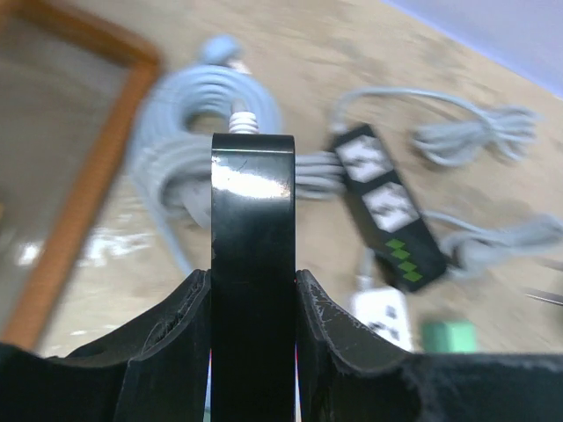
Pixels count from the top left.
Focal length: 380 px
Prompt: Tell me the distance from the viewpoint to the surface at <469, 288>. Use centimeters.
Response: 40.3 centimeters

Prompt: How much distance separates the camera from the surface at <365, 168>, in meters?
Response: 0.343 meters

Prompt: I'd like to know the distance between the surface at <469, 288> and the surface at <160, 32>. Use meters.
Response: 0.400 meters

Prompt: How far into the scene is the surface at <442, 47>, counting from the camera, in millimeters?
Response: 448 millimeters

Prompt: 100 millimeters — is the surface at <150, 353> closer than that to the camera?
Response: Yes

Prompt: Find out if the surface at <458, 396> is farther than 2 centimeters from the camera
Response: Yes

